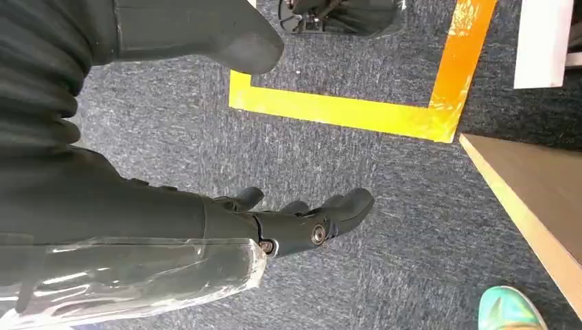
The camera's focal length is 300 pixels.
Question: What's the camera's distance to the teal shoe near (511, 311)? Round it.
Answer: 23 inches

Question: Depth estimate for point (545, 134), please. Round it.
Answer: 22 inches

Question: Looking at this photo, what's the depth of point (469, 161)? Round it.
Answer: 24 inches

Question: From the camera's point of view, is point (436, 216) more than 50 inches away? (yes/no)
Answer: No

